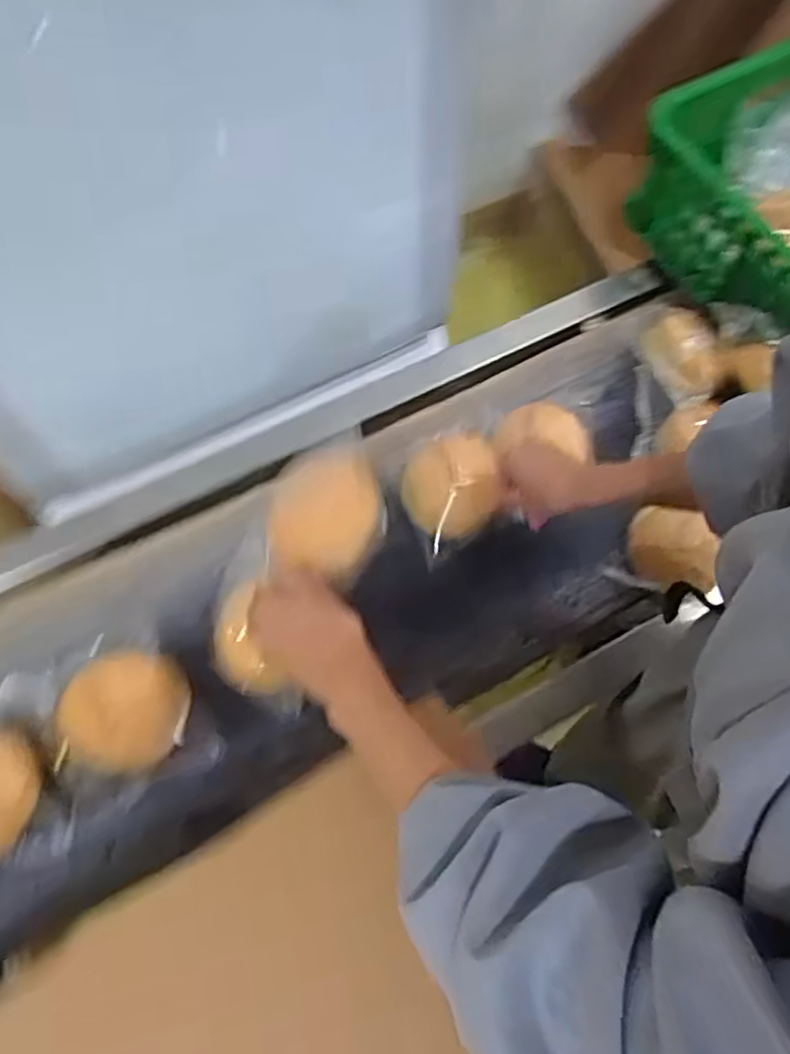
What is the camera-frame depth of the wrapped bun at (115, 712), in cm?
62.4
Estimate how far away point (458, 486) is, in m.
0.69
